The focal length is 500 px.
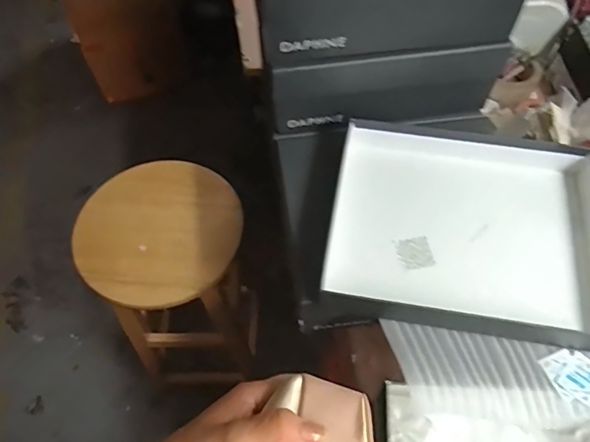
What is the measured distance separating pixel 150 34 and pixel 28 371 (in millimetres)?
1054

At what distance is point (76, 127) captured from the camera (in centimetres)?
175.4

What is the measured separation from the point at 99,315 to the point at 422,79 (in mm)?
1102

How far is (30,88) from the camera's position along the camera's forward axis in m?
1.814

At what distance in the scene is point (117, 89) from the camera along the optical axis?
5.551 ft

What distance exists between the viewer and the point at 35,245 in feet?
5.077

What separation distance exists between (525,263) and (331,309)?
0.228m

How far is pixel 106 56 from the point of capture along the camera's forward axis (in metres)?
1.610

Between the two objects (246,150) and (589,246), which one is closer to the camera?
(589,246)

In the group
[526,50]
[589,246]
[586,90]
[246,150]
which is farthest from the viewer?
[246,150]

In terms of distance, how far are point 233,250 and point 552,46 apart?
2.167ft

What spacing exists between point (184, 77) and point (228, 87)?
16.2 cm

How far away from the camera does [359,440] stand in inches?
11.70

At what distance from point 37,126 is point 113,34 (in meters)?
0.460

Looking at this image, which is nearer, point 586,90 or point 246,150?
point 586,90

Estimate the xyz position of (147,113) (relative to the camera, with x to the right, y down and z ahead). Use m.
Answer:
(-0.509, -0.373, 1.745)

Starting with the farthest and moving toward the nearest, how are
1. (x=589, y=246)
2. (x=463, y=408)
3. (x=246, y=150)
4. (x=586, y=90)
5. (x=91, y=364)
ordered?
(x=246, y=150) → (x=91, y=364) → (x=586, y=90) → (x=589, y=246) → (x=463, y=408)

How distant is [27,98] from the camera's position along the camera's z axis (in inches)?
70.67

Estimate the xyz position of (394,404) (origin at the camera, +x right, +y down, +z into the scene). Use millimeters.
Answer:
(103, 190, 509)

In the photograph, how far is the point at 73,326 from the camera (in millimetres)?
1377

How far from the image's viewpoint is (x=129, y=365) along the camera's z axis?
1352 mm

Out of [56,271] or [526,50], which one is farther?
[56,271]

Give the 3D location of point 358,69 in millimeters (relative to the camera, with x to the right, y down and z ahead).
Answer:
(78, -185, 602)
